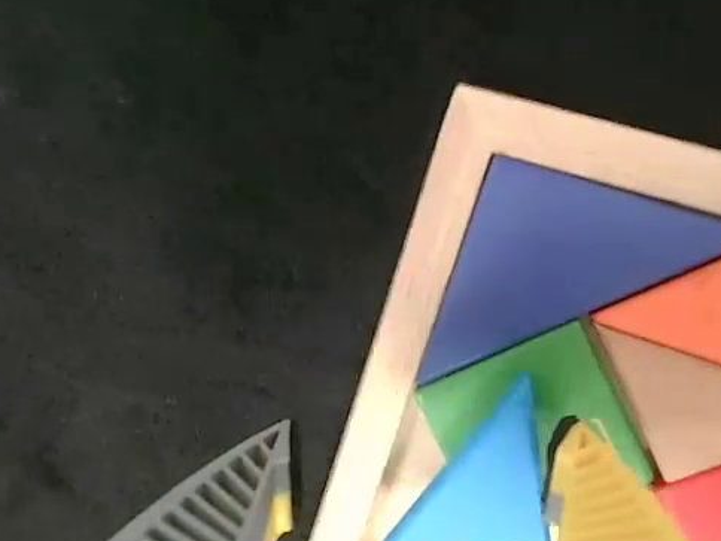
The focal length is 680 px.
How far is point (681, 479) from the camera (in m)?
0.130
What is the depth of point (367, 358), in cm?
14.4
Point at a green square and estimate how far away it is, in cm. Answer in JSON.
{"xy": [569, 383], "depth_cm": 13.0}
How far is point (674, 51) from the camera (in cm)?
11.7
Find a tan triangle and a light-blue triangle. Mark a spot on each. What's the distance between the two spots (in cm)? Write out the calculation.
Tan triangle: pixel (705, 415), depth ≈ 12.7 cm
Light-blue triangle: pixel (480, 504), depth ≈ 12.4 cm
Difference in the image plane ≈ 4.5 cm
Depth difference = 12.7 - 12.4 = 0.3 cm
Distance = sqrt(difference in the image plane^2 + depth difference^2) = sqrt(4.5^2 + 0.3^2) = 4.5 cm
